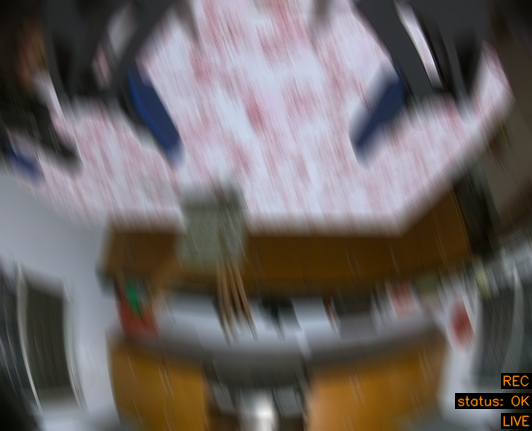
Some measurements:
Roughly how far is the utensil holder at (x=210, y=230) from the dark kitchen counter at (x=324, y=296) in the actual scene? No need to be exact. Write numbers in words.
One hundred thirty-two centimetres.
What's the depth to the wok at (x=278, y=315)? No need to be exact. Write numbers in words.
One hundred forty-seven centimetres.
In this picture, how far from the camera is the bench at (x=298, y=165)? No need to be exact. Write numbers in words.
Thirty-two centimetres.
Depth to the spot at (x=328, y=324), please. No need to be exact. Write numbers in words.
One hundred seventy-six centimetres.
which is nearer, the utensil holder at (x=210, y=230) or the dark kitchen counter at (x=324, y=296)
The utensil holder.
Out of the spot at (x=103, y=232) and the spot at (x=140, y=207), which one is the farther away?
The spot at (x=103, y=232).
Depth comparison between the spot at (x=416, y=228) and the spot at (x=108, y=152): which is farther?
The spot at (x=416, y=228).
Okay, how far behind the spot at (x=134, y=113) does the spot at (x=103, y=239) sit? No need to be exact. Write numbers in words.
One hundred forty-eight centimetres.
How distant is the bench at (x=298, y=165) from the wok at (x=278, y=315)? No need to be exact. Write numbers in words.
One hundred forty-four centimetres.
